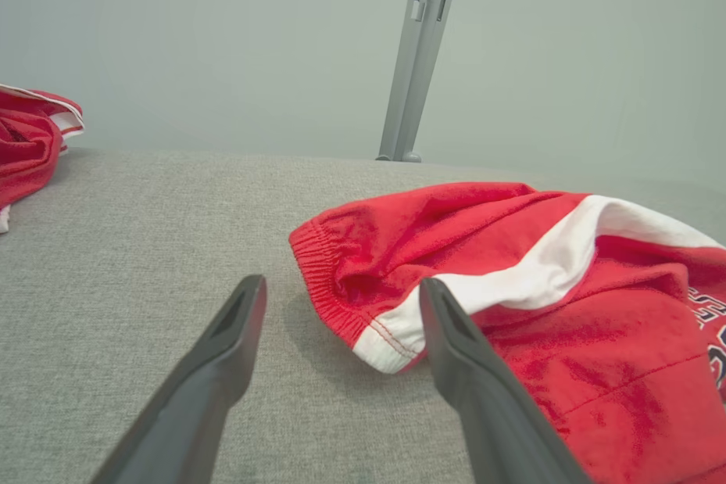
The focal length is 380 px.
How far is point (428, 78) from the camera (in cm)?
66.4
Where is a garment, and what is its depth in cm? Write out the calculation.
Pixel: (534, 312)
Endpoints: (356, 201), (724, 402)
Span in pixels = sqrt((724 - 356)^2 + (402 - 201)^2) = 419 px
Real span: about 17.9 cm
Distance = focal length * real span / span in pixels = 380 * 17.9 / 419 = 16.2 cm
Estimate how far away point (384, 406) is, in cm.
17.9
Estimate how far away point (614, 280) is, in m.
0.184
